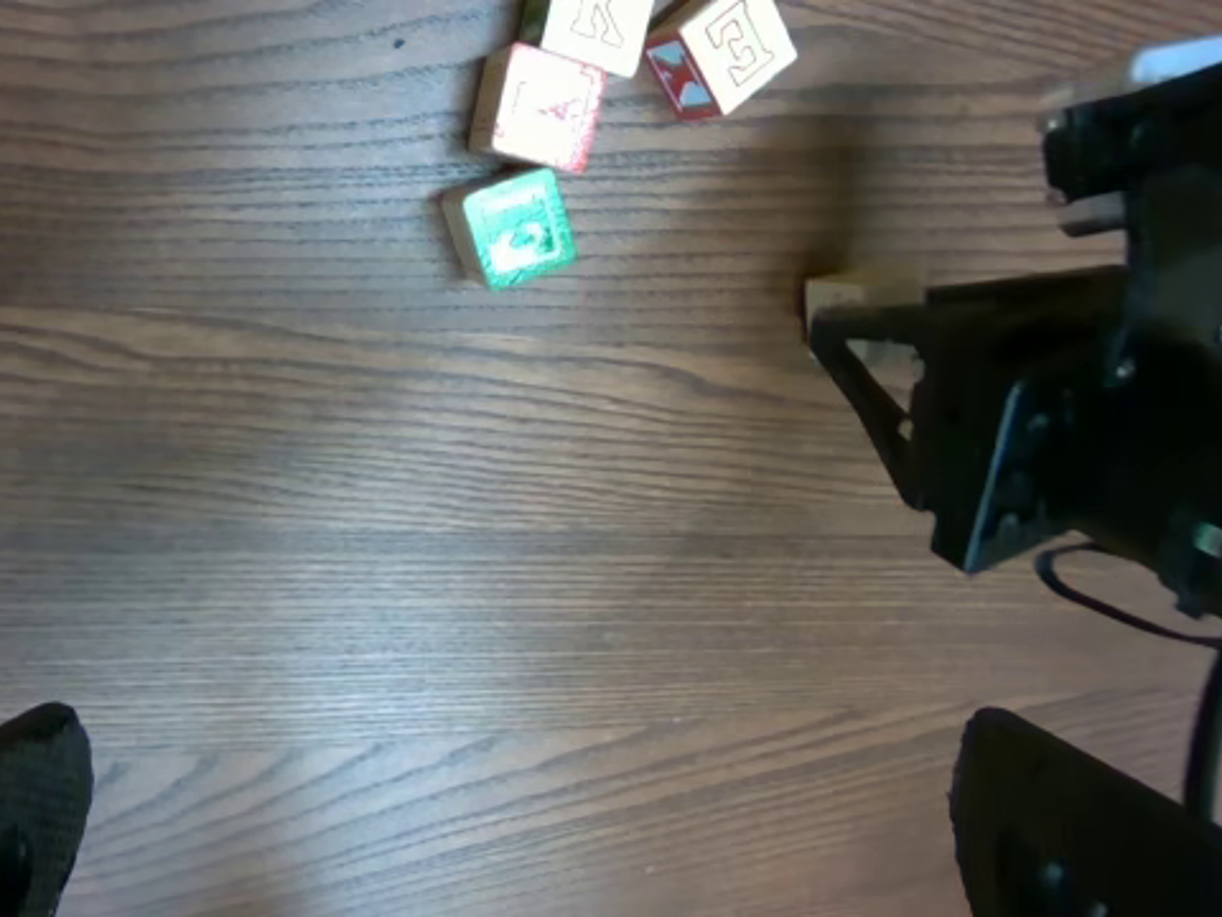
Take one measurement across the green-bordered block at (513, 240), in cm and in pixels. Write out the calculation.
Real size ~ 2.9 cm
Endpoints: (495, 182), (526, 279)
Size in pixels = sqrt((526 - 495)**2 + (279 - 182)**2) = 102 px
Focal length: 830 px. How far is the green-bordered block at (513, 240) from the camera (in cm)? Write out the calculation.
Depth = focal length * real size / size in pixels = 830 * 2.9 / 102 = 23.6 cm
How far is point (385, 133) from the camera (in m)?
0.257
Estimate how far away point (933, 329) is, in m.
0.234
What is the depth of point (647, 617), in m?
0.343
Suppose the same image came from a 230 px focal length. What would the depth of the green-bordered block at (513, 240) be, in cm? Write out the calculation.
Depth = focal length * real size / size in pixels = 230 * 2.9 / 102 = 6.5 cm
